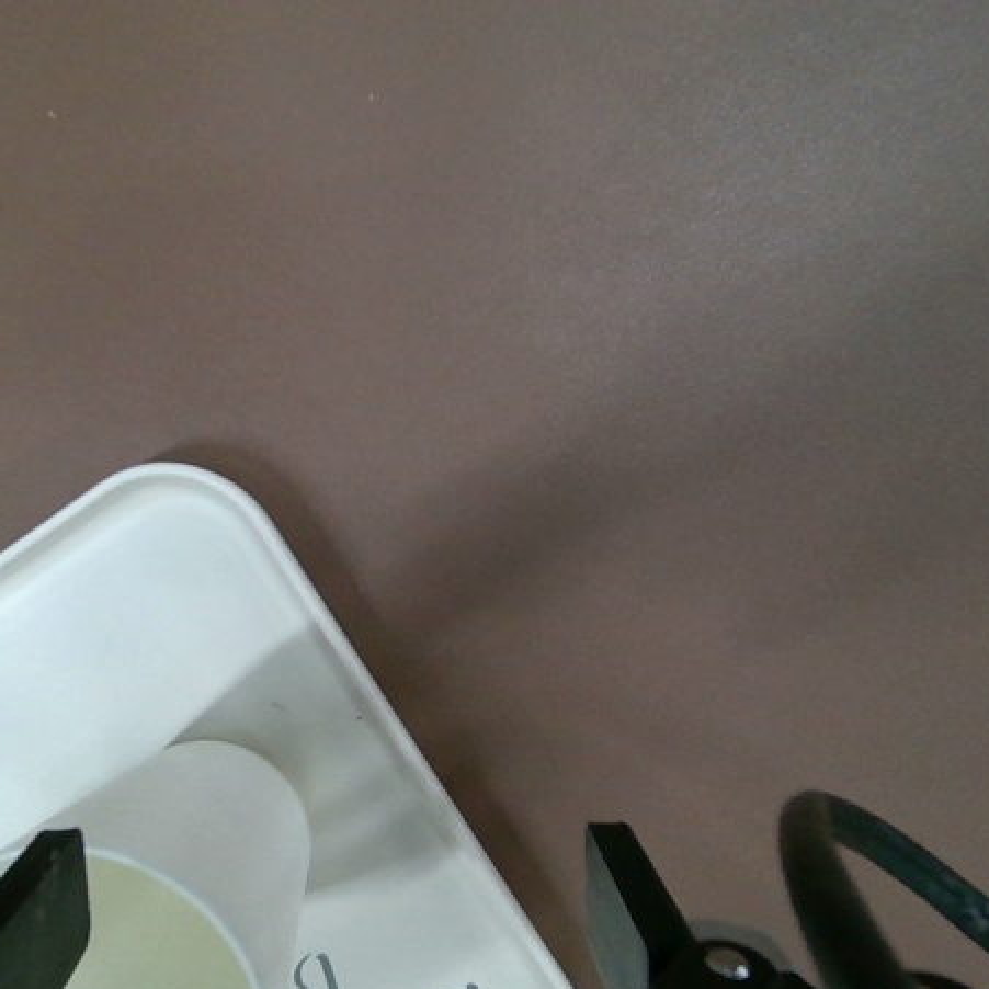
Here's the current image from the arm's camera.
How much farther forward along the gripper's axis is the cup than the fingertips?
15 mm
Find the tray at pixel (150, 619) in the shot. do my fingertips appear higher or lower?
Lower
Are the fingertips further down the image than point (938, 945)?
No
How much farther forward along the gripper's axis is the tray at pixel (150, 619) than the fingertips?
84 mm
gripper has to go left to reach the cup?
Yes
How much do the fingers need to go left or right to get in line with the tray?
Left by 58 mm
